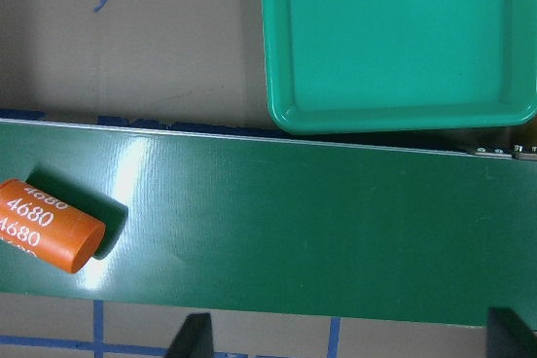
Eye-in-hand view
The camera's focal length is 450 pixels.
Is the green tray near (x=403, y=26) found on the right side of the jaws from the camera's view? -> yes
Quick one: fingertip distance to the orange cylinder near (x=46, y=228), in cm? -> 29.7 cm.
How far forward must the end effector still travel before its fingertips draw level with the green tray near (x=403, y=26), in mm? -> Approximately 280 mm.
